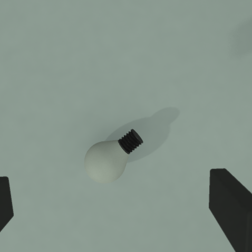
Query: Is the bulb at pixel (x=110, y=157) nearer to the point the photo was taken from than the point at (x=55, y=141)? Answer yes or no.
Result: Yes
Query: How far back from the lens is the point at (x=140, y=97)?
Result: ~18.1 cm
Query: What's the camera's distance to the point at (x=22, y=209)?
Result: ~20.3 cm
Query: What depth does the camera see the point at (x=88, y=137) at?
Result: ~18.8 cm
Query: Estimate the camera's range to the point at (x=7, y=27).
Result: ~16.8 cm
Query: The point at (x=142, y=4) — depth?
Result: ~16.5 cm
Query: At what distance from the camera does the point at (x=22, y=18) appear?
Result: ~16.6 cm
